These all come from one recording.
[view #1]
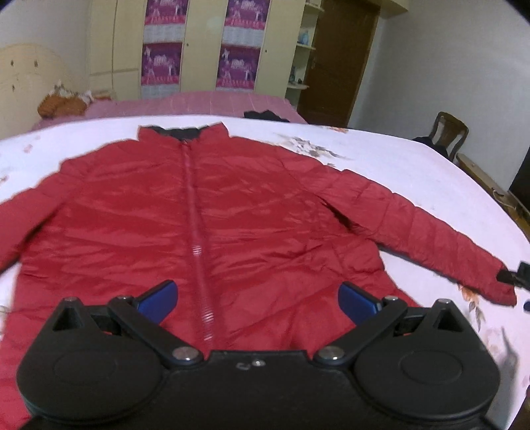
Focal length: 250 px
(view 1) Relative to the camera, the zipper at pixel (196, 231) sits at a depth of 28 cm.
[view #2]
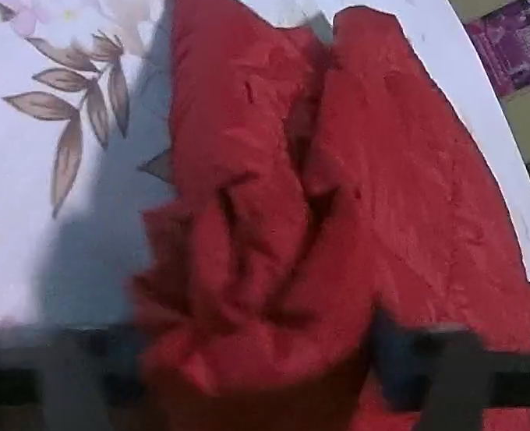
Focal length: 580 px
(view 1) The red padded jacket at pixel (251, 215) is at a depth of 31 cm.
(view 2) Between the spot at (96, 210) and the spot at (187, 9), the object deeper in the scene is the spot at (187, 9).
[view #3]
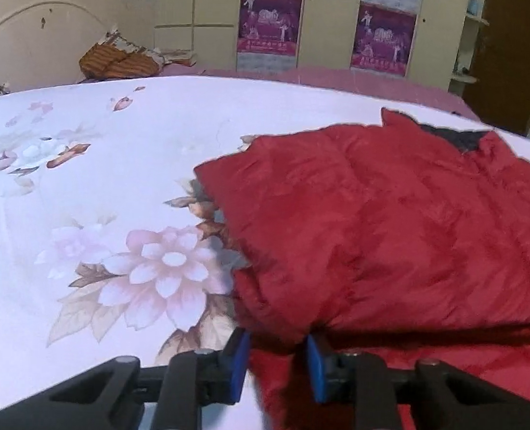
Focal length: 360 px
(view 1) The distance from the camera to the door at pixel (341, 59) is 252 cm.
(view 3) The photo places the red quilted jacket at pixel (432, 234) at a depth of 17 cm.
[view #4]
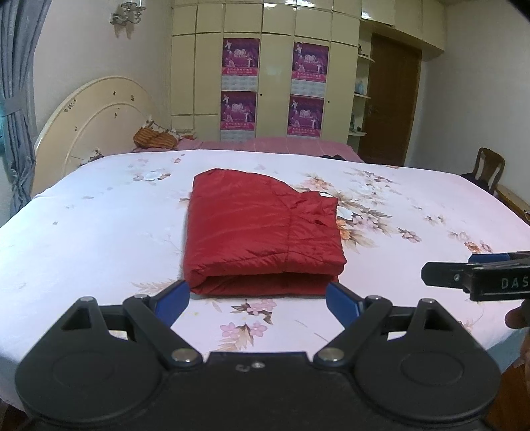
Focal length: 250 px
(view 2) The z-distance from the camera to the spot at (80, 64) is 17 cm.
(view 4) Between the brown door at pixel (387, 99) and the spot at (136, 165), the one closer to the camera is the spot at (136, 165).
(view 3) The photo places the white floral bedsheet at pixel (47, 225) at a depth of 22 cm.
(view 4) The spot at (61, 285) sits 28 cm from the camera.
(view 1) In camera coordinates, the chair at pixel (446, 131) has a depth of 172 cm.
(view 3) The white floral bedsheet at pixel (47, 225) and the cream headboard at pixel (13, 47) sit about 114 cm from each other.
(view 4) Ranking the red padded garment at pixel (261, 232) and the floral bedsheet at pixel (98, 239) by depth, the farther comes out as the floral bedsheet.
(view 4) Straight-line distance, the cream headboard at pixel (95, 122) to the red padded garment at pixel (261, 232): 146 cm.
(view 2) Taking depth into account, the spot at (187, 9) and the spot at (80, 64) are 5 cm apart.
